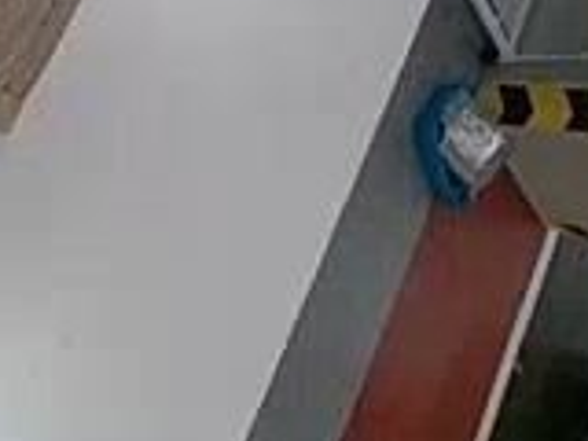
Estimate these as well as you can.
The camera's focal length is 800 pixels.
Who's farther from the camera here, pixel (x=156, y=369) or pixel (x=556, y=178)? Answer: Pixel (x=556, y=178)
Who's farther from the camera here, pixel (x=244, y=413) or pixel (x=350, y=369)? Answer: Pixel (x=350, y=369)
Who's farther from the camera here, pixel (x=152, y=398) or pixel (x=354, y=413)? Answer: Pixel (x=354, y=413)
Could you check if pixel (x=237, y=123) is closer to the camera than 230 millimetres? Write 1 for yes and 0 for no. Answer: 0
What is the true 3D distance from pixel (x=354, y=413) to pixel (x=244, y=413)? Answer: 1778 millimetres
